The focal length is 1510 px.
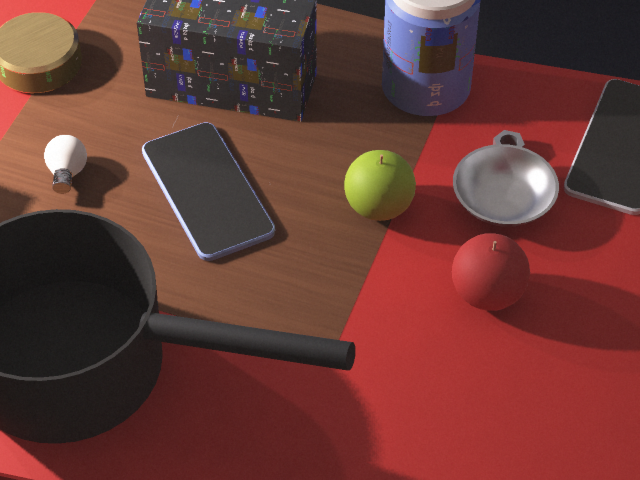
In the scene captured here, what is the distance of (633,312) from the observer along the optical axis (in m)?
1.305

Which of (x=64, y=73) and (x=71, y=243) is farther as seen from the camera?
(x=64, y=73)

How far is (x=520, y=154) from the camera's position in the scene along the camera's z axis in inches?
54.78

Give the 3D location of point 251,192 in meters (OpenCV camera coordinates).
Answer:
(-0.062, -0.043, 1.379)

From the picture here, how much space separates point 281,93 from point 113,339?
0.971 ft

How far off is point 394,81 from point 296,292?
24.2 centimetres

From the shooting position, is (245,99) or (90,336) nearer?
(90,336)

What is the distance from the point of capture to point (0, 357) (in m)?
1.270

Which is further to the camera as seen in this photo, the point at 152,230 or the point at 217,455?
the point at 152,230

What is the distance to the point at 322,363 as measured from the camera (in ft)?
3.726

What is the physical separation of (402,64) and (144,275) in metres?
0.330

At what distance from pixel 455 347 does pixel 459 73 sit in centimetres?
27.9

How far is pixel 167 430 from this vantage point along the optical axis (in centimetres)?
123.0

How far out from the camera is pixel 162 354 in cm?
127.4

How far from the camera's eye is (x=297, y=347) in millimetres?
1140

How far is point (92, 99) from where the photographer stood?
1465 mm

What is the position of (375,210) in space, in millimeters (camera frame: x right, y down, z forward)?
(49, -26, 1335)

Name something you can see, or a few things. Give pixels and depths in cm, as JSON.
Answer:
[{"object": "can", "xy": [38, 52], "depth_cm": 145.5}, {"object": "pot", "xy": [90, 313], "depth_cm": 129.9}]
